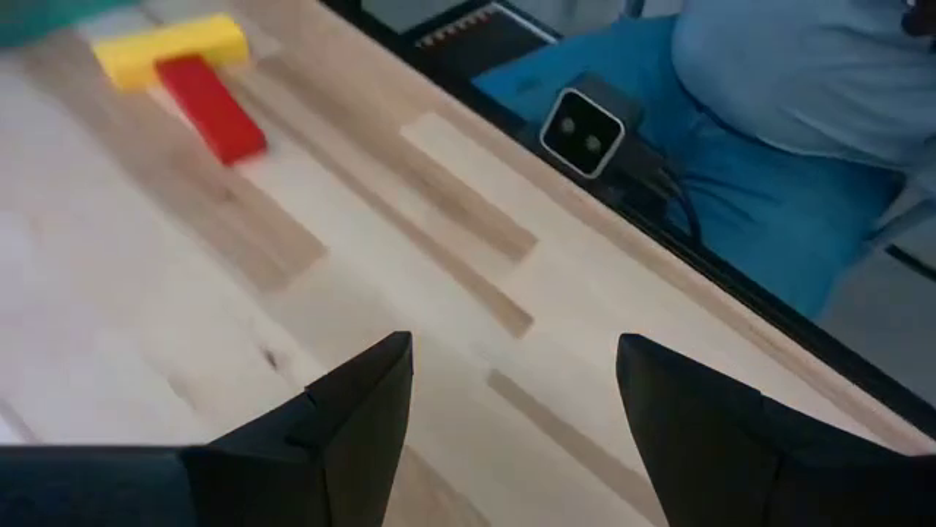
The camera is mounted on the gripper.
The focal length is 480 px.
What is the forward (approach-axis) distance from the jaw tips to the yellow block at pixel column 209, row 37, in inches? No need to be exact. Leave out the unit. 8
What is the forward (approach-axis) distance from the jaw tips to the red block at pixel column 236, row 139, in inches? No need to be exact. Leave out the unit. 6
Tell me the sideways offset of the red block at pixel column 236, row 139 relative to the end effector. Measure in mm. left 134
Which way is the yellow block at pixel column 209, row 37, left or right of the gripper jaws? left
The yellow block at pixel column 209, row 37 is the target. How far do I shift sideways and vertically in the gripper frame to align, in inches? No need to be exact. left 7; up 4
